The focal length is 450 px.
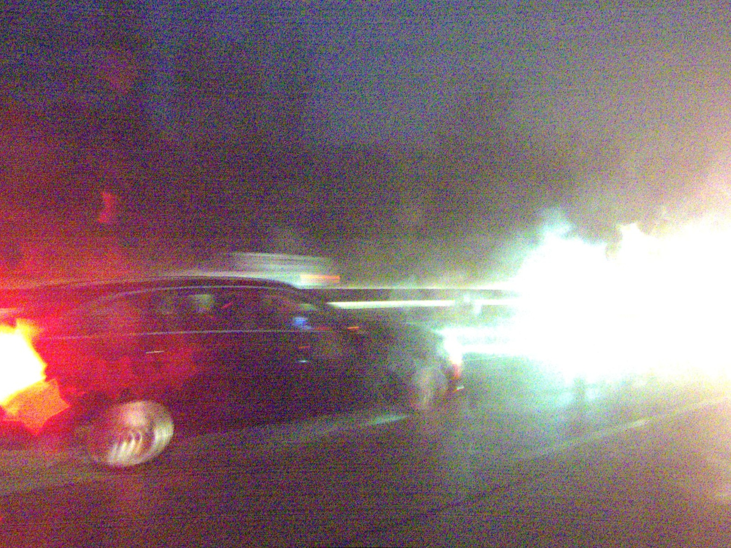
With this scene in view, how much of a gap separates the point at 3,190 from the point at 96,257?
5.11 metres

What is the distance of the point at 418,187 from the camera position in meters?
36.2

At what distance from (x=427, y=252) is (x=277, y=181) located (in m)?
16.9

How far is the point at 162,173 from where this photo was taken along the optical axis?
963 inches

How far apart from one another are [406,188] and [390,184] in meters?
3.51

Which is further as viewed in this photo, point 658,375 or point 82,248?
point 82,248

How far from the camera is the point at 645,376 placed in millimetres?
6933

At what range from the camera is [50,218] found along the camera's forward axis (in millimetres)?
25368

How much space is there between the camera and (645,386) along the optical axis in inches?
249

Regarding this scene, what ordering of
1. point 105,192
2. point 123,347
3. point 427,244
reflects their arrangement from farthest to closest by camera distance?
1. point 427,244
2. point 105,192
3. point 123,347

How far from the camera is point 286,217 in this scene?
2772 centimetres

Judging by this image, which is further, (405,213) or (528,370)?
(405,213)

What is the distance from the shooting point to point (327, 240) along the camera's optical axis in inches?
1190

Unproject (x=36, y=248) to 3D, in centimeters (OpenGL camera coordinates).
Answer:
(-1547, 118, -2132)

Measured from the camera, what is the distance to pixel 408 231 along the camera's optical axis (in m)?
31.8

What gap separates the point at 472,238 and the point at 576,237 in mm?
10306

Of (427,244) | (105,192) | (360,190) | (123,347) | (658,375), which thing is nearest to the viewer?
(123,347)

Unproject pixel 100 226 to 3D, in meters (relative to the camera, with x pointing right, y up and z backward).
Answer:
(-14.63, 2.52, -25.02)

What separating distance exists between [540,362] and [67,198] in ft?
92.6

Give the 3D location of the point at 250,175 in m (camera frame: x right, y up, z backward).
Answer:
(-7.46, 6.18, -29.37)

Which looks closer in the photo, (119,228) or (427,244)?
(119,228)

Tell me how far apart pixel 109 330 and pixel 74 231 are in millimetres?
22192

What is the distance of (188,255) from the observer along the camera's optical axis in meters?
23.4
